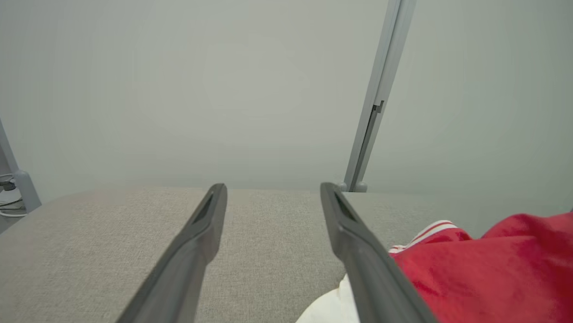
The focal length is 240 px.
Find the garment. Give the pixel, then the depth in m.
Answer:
(490, 273), 0.195 m

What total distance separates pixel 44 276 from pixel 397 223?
0.448 meters

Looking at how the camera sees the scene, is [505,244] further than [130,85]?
No

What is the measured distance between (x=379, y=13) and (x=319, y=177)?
45.3 centimetres

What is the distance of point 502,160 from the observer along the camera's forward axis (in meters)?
0.802

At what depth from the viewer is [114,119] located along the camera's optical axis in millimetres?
601

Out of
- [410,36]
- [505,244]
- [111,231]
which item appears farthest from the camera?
[410,36]

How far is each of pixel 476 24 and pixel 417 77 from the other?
186 mm

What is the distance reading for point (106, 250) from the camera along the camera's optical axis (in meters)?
0.260

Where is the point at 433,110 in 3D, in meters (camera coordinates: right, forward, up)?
(0.432, 0.706, 0.148)

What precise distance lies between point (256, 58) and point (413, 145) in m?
0.533

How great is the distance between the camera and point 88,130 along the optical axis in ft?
1.982

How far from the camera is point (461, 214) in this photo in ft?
1.367

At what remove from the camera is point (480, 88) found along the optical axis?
2.266 feet

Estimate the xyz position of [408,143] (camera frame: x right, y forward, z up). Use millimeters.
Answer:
(380, 743, 55)

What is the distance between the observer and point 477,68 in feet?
2.181

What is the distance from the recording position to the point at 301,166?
28.54 inches

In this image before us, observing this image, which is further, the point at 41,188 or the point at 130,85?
the point at 41,188
